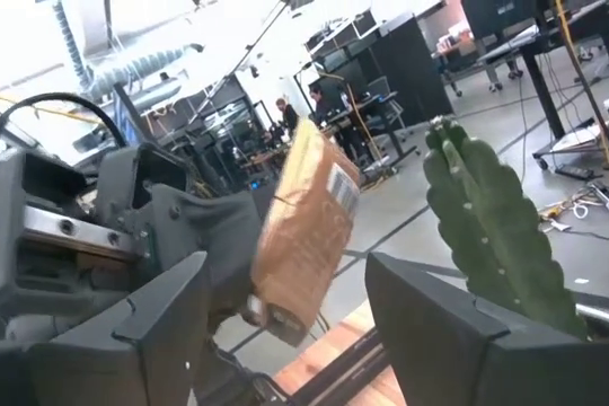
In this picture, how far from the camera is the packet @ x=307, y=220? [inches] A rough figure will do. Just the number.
5
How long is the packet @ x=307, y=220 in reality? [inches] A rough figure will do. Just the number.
3
